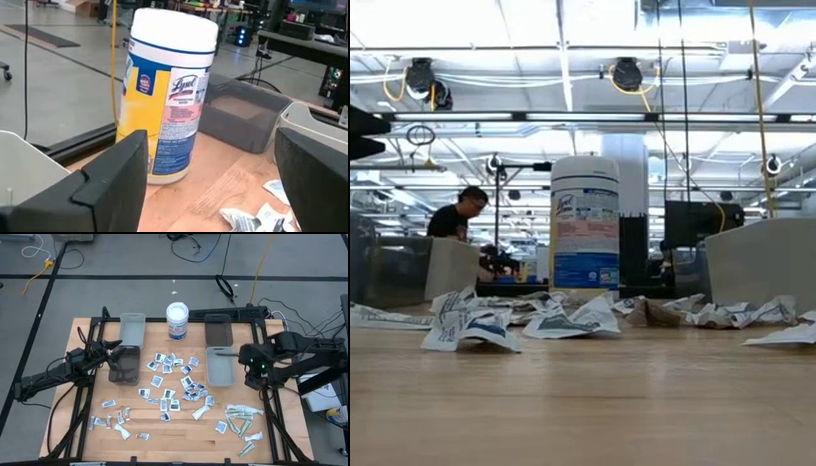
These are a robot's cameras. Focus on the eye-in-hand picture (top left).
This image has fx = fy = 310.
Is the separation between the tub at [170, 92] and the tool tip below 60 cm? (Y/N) Y.
